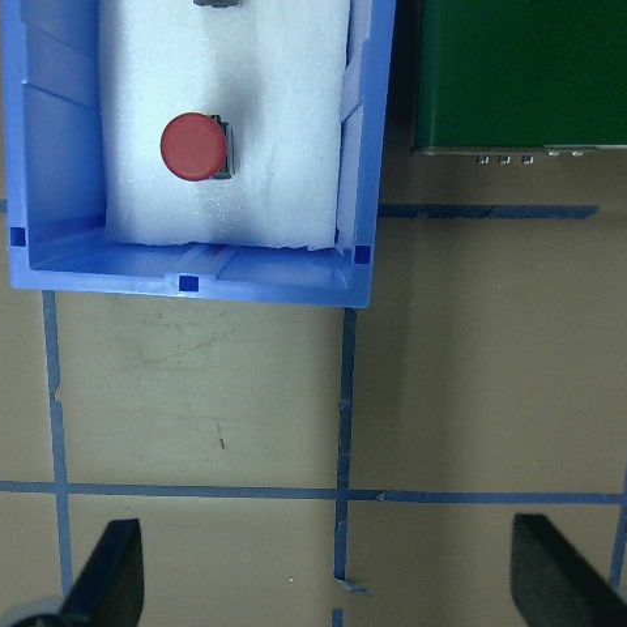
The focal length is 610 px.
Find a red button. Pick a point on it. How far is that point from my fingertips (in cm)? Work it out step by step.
Where the fingertips would meet: pixel (322, 533), depth ≈ 16.0 cm
Red button: pixel (193, 145), depth ≈ 34.4 cm
Ahead = object depth − fingertip depth = 34.4 − 16.0 = 18.4 cm
Right of the fingertips ≈ -5.9 cm
Down from the fingertips ≈ -15.4 cm
Straight-line distance = √(ahead² + right² + down²) = √(18.4² + (-5.9)² + (-15.4)²) = 24.7 cm
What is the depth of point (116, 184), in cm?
42.7
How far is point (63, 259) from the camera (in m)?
0.37
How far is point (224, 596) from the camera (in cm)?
53.7
